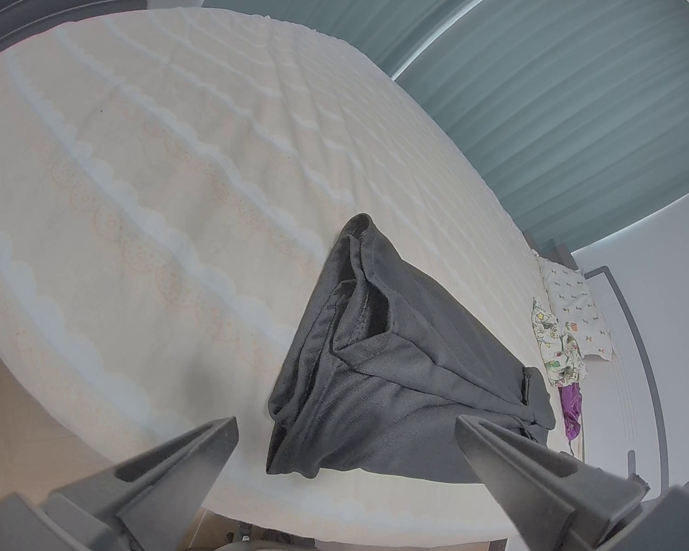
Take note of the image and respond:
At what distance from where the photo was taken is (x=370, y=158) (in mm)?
331

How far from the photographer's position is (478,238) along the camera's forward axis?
0.51 meters

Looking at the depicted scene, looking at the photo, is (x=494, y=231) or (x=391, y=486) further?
(x=494, y=231)

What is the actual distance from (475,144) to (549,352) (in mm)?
1351

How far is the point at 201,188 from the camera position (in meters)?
0.15

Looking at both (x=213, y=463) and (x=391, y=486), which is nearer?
(x=213, y=463)

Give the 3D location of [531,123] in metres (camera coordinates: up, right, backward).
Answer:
(0.967, 1.123, -1.095)

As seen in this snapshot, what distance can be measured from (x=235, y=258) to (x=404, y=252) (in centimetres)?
18.7

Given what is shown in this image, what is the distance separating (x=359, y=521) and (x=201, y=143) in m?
0.30

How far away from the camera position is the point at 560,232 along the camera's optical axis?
1.47 m

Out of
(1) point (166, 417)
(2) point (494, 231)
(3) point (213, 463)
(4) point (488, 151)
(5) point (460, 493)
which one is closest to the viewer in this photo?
(3) point (213, 463)

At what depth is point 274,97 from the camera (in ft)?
0.85

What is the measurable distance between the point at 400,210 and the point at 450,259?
0.363 feet

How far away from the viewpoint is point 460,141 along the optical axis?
1355 mm

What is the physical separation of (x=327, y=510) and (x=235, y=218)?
200 mm

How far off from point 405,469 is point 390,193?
0.31 meters

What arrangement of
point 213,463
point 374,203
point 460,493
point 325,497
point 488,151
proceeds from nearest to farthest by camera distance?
point 213,463 < point 325,497 < point 460,493 < point 374,203 < point 488,151

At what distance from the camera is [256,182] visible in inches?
7.19

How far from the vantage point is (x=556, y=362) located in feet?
1.67

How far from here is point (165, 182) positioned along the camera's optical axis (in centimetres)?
13.3

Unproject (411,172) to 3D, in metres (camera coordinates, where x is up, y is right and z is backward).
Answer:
(0.188, 0.120, -0.413)

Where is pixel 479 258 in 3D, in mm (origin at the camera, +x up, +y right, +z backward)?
(40, 278, -453)

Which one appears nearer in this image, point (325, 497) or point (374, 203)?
point (325, 497)
